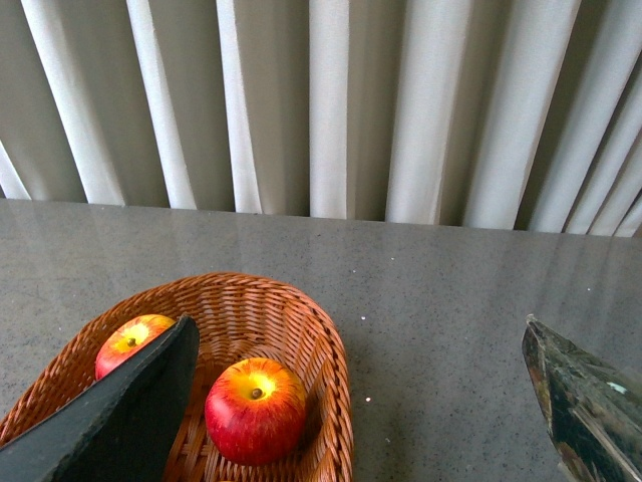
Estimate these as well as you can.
[request] With 3.8 in more along my pointing direction, would I still be short of the apple basket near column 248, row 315? Return JSON.
[reply] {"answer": true}
[request] My fingers vs the apple basket: how far apart, left to right, in inches? Return JSON. Positive means right.
[reply] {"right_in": -3.2}
